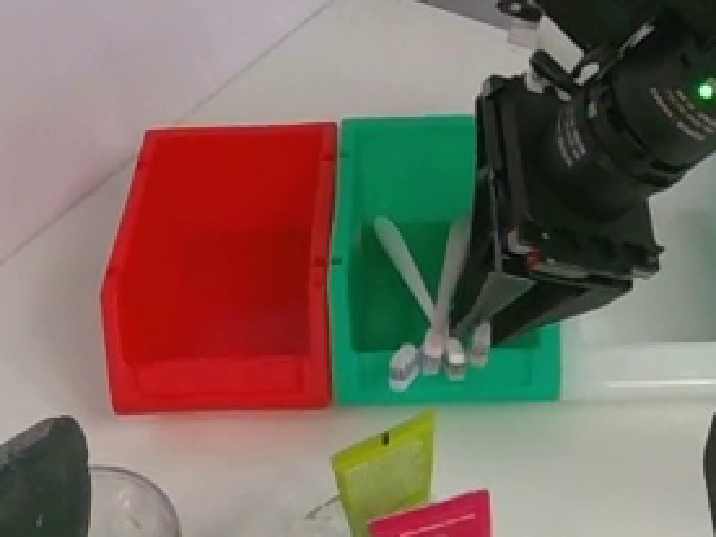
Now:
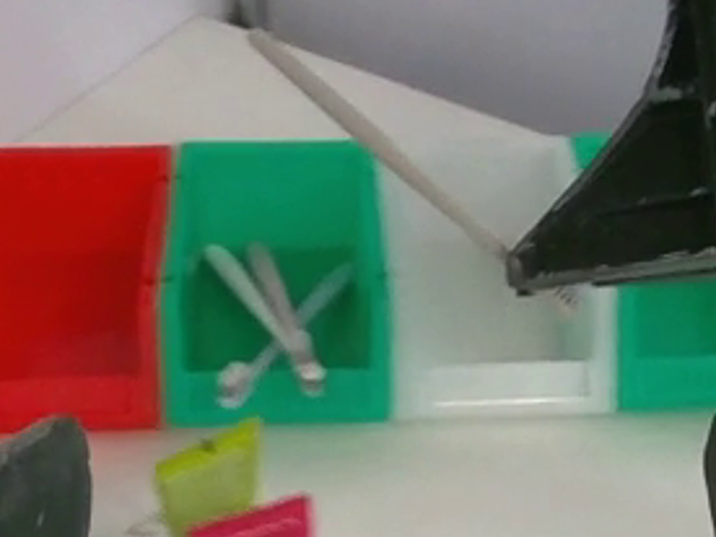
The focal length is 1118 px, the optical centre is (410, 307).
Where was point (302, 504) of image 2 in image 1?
[480, 499]
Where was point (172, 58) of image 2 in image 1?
[330, 29]
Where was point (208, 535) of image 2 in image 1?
[387, 528]
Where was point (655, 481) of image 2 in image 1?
out of view
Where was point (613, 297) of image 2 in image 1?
out of view
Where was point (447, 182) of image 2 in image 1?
hidden
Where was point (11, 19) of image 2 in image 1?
out of view
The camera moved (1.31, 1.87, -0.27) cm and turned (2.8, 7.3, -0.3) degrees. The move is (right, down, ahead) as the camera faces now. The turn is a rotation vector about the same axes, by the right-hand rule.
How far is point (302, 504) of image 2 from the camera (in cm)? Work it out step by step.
Match in image 1: (480, 499)
Lens distortion: small
Corrected for the turn = (480, 499) rotated by (-2.8, -7.3, 0.3) degrees = (336, 556)
Parallax in y = 556 - 504 = 52 px
Pixels from centre = 556 - 307 = 249 px
Depth = (focal length * move down - pixels from centre * move ahead) / parallax = (1118 * 1.87 - 249 * (-0.27)) / 52 = (2090.66 - (-67.23)) / 52 = 2157.89 / 52 = 41.5 cm
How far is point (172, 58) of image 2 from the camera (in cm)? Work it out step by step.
Match in image 1: (330, 29)
Lens distortion: small
Corrected for the turn = (330, 29) rotated by (-2.8, -7.3, 0.3) degrees = (188, 81)
Parallax in y = 81 - 58 = 23 px
Pixels from centre = 81 - 307 = -226 px
Depth = (focal length * move down - pixels from centre * move ahead) / parallax = (1118 * 1.87 - (-226) * (-0.27)) / 23 = (2090.66 - 61.02) / 23 = 2029.64 / 23 = 88.2 cm
